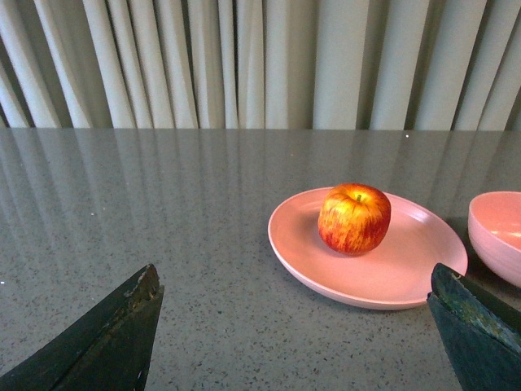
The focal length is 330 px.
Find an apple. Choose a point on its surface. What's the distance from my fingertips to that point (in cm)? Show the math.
Where the fingertips would meet: pixel (288, 268), depth ≈ 10.2 cm
Apple: pixel (355, 211), depth ≈ 30.2 cm
Forward = object depth − fingertip depth = 30.2 − 10.2 = 20.0 cm
Right of the fingertips ≈ 7.9 cm
Down from the fingertips ≈ -1.1 cm
Straight-line distance = √(forward² + right² + down²) = √(20.0² + 7.9² + (-1.1)²) = 21.5 cm
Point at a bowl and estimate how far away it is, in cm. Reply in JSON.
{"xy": [494, 212], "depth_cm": 35.7}
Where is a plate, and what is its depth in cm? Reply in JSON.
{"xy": [389, 277], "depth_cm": 31.2}
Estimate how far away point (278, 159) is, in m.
0.58
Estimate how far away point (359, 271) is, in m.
0.32
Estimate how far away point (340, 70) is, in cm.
65.2
